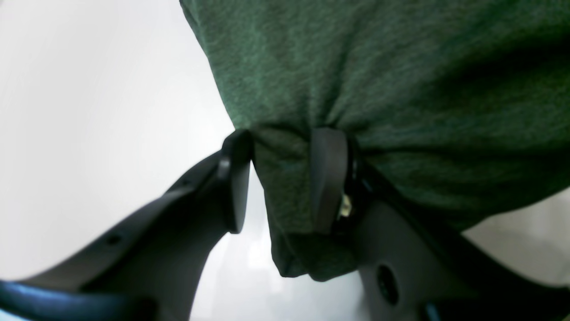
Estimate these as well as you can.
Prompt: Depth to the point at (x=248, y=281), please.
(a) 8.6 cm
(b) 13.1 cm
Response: (b) 13.1 cm

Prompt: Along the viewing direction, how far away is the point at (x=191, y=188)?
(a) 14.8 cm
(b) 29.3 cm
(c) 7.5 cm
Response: (c) 7.5 cm

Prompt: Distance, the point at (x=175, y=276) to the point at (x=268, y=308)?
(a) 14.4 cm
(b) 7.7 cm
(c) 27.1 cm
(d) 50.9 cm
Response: (b) 7.7 cm

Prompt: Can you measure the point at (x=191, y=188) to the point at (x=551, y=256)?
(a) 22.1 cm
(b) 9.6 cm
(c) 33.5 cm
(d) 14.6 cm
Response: (d) 14.6 cm

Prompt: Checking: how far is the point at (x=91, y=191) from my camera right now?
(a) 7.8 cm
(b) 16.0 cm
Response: (b) 16.0 cm

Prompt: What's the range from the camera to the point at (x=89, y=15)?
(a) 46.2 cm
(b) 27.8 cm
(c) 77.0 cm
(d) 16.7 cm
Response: (d) 16.7 cm

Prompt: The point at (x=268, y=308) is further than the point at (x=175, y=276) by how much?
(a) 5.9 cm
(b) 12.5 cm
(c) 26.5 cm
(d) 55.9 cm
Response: (a) 5.9 cm

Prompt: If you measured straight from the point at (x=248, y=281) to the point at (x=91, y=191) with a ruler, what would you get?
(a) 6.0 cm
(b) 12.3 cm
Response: (b) 12.3 cm

